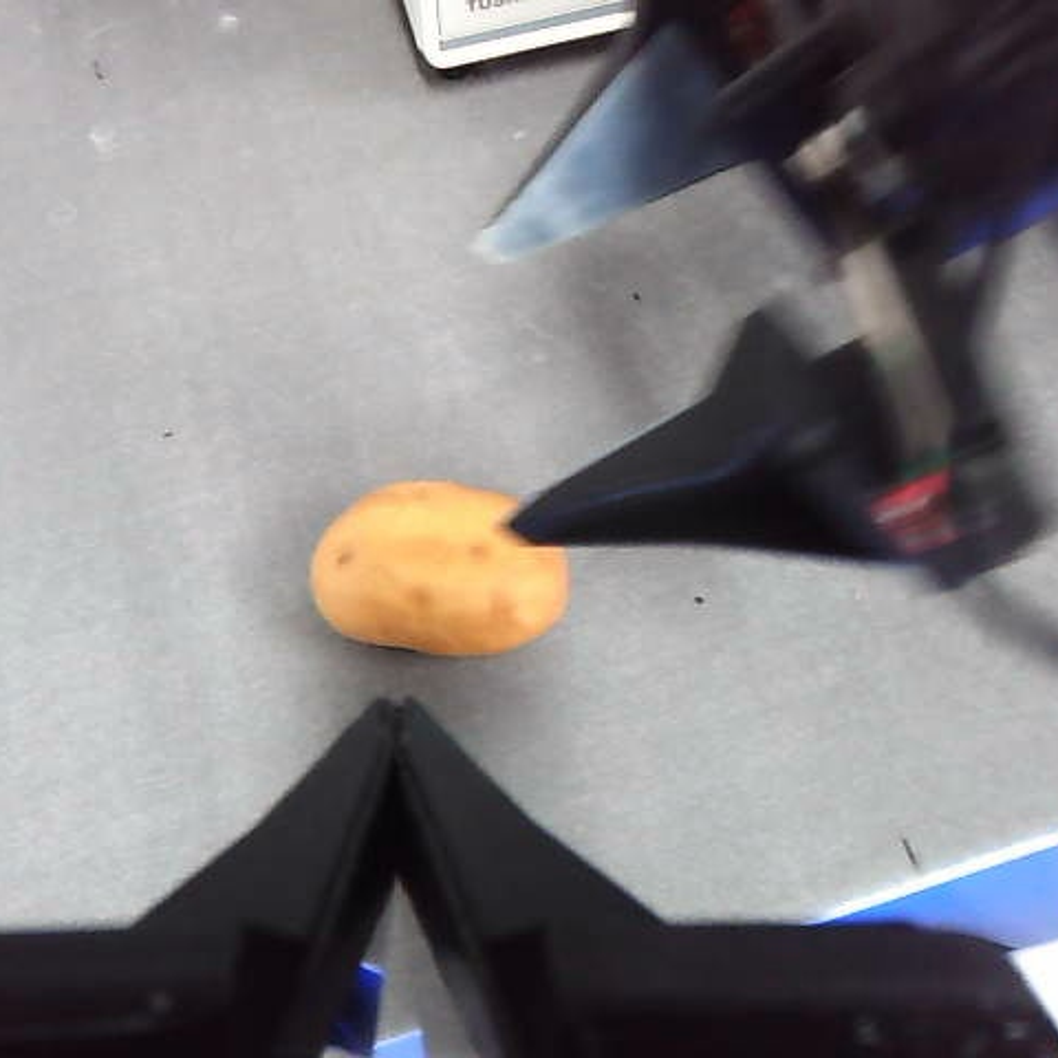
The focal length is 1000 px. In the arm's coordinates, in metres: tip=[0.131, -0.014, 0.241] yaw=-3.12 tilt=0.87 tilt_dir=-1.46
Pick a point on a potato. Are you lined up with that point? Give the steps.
Potato: at (417, 567)
Where the gripper would land, going straight down: (478, 971)
Offset right in the picture ≈ -0.012 m
Offset up in the picture ≈ 0.111 m
Picture right, in the arm's axes = (cos(yaw), sin(yaw)) = (cos(-3.12), sin(-3.12)) = (-1.000, -0.022)
Picture up, in the arm's axes = (-sin(yaw), cos(yaw)) = (0.022, -1.000)
Move = offset right * picture right + offset up * picture up = -0.012 * (-1.000, -0.022) + 0.111 * (0.022, -1.000) = (0.014, -0.111) m
Goal = tip + move = (0.131, -0.014) + (0.014, -0.111) = (0.145, -0.125) m
Distance to move = sqrt(0.014^2 + (-0.111)^2) = 0.112 m
Lined up (within 0.02 m)? 0.112 >= 0.02, so no
